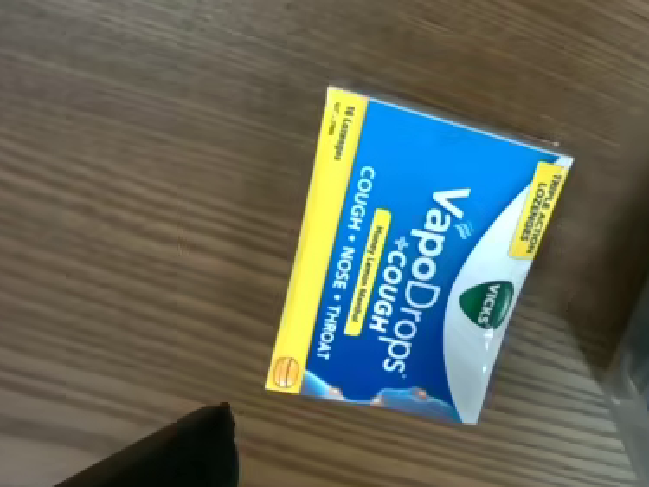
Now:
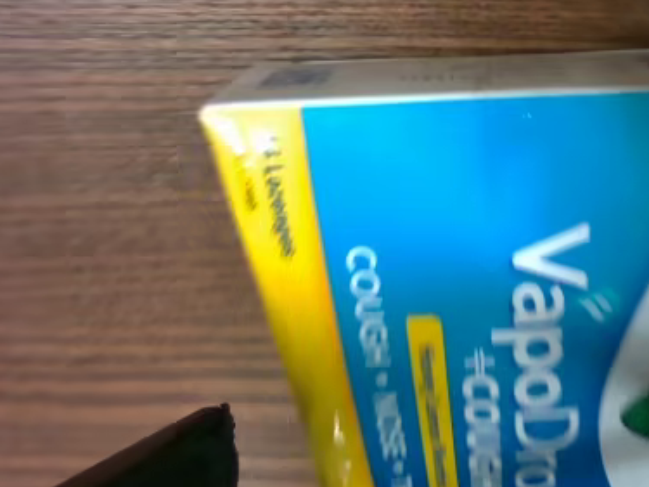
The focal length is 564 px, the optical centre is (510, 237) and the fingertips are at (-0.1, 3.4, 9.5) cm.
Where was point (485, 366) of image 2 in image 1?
[403, 247]
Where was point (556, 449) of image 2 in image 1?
[422, 312]
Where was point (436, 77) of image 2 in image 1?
[427, 109]
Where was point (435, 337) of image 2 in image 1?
[385, 223]
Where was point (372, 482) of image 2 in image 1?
[319, 303]
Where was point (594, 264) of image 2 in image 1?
[467, 209]
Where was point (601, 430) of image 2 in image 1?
[448, 305]
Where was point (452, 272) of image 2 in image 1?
[405, 192]
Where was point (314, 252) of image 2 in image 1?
[348, 161]
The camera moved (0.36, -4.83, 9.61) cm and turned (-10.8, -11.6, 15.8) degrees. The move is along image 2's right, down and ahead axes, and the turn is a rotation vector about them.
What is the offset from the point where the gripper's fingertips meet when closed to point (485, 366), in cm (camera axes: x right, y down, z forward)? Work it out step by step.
Match in image 1: (403, 247)
Lens distortion: small
Corrected for the turn = (403, 247) rotated by (10.8, 11.6, -15.8) degrees = (509, 155)
Disparity in y = 155 − 366 = -211 px
Pixels from centre = 155 − 237 = -82 px
Depth = (focal length × move down − pixels from centre × move ahead) / disparity = (564 × (-4.83) − (-82) × 9.61) / (-211) = (-2724.12 − (-788.02)) / (-211) = -1936.1 / (-211) = 9.2 cm
Right of the camera = (x − centre x) × depth / focal length = (485 − 510) × 9.2 / 564 = -0.4 cm
Down from the camera = (y − centre y) × depth / focal length = (366 − 237) × 9.2 / 564 = 2.1 cm
Offset = (right, down, depth) − fingertips = (-0.4, 2.1, 9.2) − (-0.1, 3.4, 9.5) = (-0.3, -1.3, -0.3) cm
Would closing now pinch that exact spot? maybe
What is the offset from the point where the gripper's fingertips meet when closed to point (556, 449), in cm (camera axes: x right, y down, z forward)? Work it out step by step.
Match in image 1: (422, 312)
Lens distortion: small
Corrected for the turn = (422, 312) rotated by (10.8, 11.6, -15.8) degrees = (545, 211)
Disparity in y = 211 − 449 = -238 px
Pixels from centre = 211 − 237 = -26 px
Depth = (focal length × move down − pixels from centre × move ahead) / disparity = (564 × (-4.83) − (-26) × 9.61) / (-238) = (-2724.12 − (-249.86)) / (-238) = -2474.26 / (-238) = 10.4 cm
Right of the camera = (x − centre x) × depth / focal length = (556 − 510) × 10.4 / 564 = 0.8 cm
Down from the camera = (y − centre y) × depth / focal length = (449 − 237) × 10.4 / 564 = 3.9 cm
Offset = (right, down, depth) − fingertips = (0.8, 3.9, 10.4) − (-0.1, 3.4, 9.5) = (0.9, 0.5, 0.9) cm
Would closing now pinch that exact spot? maybe
